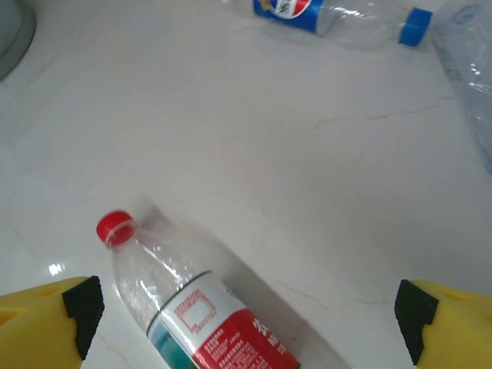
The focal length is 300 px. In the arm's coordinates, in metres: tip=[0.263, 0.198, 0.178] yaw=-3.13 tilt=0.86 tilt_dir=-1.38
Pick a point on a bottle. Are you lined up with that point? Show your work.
Bottle: pixel (198, 326)
Spot straight below the gripper: (287, 299)
Error right in the image: about -0.055 m
Error up in the image: about -0.017 m
Image right, in the arm's axes = (cos(yaw), sin(yaw)) = (cos(-3.13), sin(-3.13)) = (-1.000, -0.012)
Image up, in the arm's axes = (-sin(yaw), cos(yaw)) = (0.012, -1.000)
Move = error right * image right + error up * image up = -0.055 * (-1.000, -0.012) + (-0.017) * (0.012, -1.000) = (0.055, 0.018) m
Goal = tip + move = (0.263, 0.198) + (0.055, 0.018) = (0.318, 0.216) m
Distance to move = sqrt(0.055^2 + 0.018^2) = 0.058 m
Lined up (within 0.02 m)? 0.058 >= 0.02, so no
